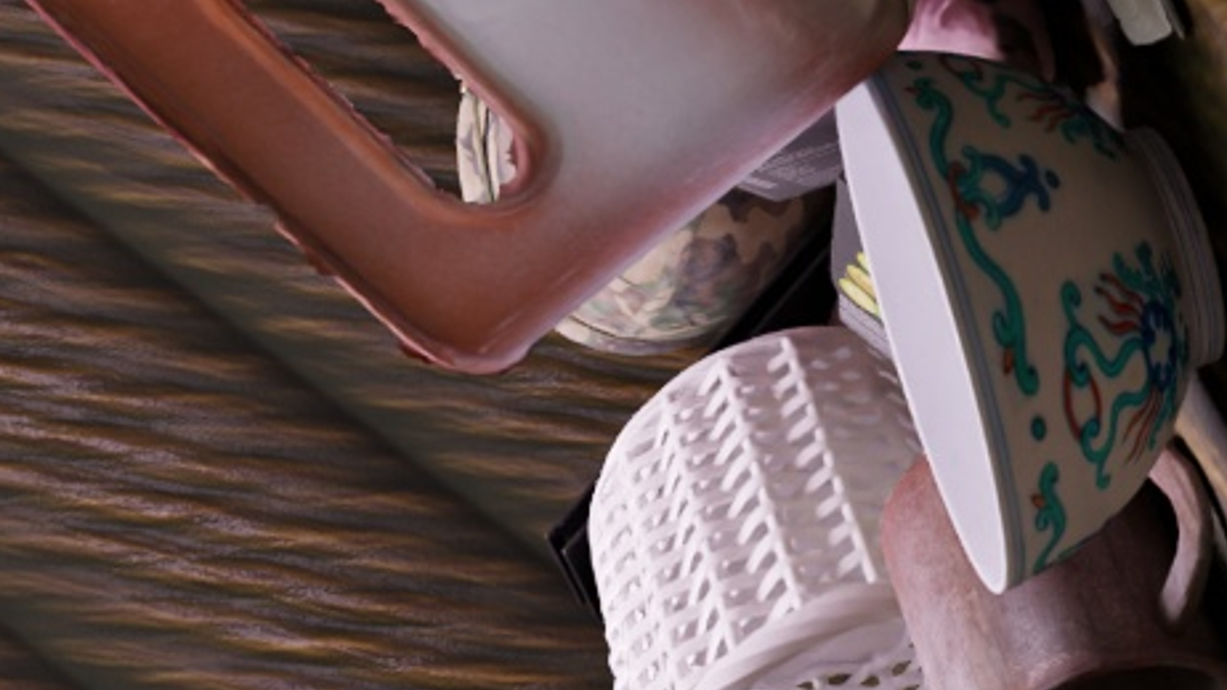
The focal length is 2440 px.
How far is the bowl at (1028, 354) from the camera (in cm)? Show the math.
Endpoints: (905, 50), (1073, 553)
Real size ≈ 13.9 cm
Size in pixels = √((1073 − 905)² + (553 − 50)²) = 530 px
Distance from the camera = focal length × real size / size in pixels = 2440 × 13.9 / 530 = 64.0 cm
